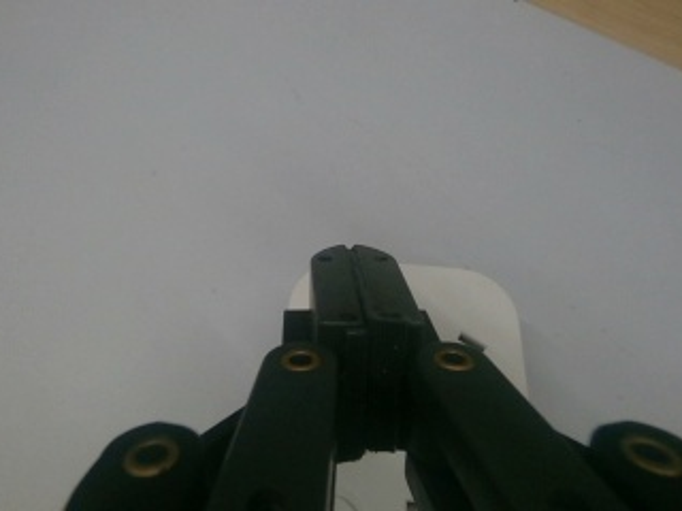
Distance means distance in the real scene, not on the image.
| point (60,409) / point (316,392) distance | 13 cm |
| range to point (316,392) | 6 cm |
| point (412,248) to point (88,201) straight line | 14 cm |
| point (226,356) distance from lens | 16 cm |
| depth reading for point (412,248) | 19 cm |
